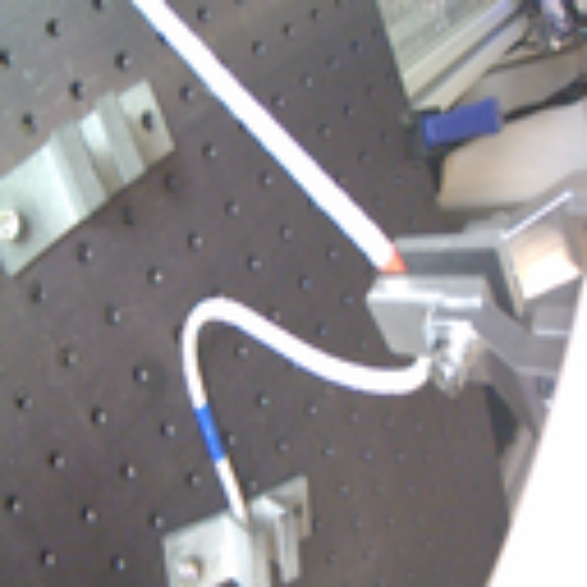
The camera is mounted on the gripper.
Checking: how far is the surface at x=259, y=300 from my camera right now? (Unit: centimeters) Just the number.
26.2
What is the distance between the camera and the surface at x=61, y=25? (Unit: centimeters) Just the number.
19.5
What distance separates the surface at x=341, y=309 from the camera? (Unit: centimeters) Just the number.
29.8
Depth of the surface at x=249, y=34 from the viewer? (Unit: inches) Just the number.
10.0
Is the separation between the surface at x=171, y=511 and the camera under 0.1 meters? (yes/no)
no
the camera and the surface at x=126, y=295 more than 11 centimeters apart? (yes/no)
yes
